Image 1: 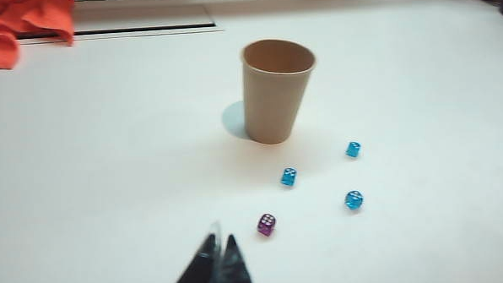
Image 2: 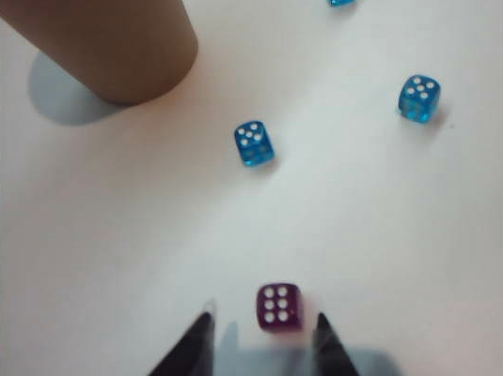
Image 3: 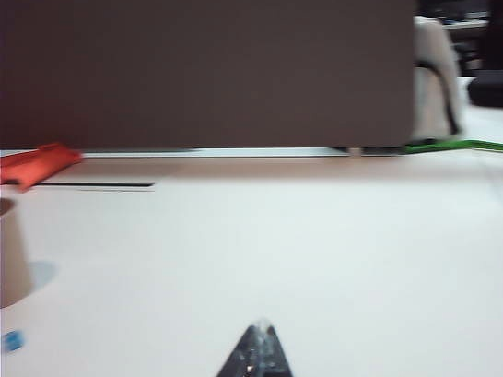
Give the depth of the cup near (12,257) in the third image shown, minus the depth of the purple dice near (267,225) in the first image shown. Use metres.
0.102 m

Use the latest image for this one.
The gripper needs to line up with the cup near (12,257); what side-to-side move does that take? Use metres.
Left by 0.278 m

